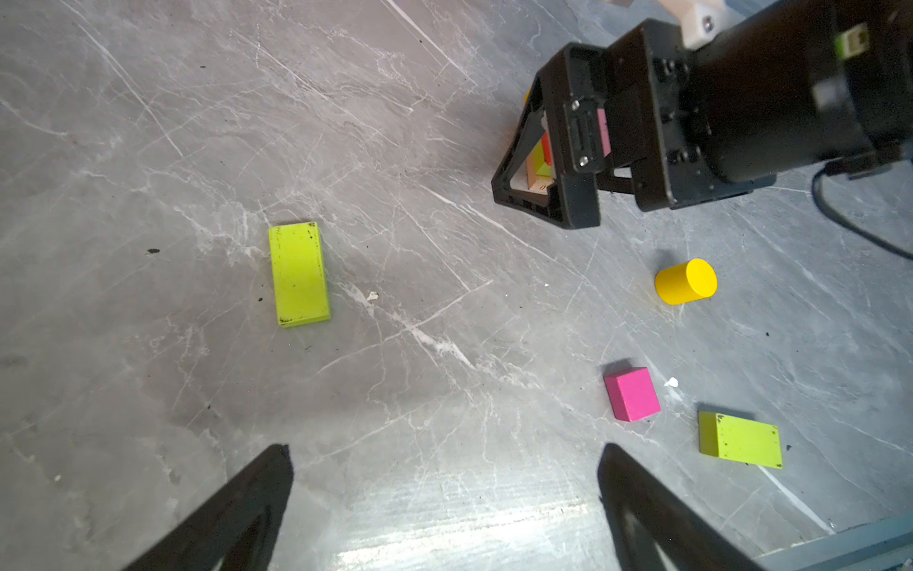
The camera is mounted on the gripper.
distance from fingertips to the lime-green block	15.3 cm
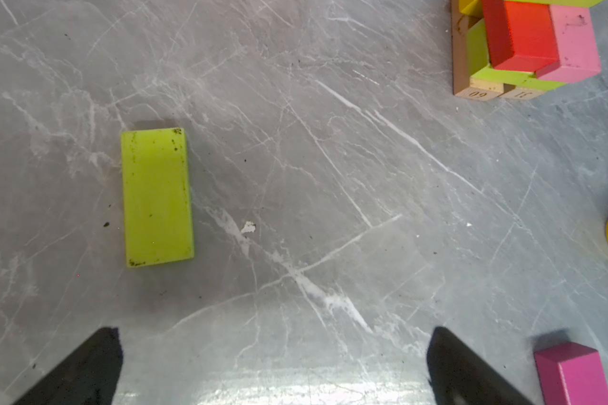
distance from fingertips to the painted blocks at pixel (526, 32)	19.8 cm
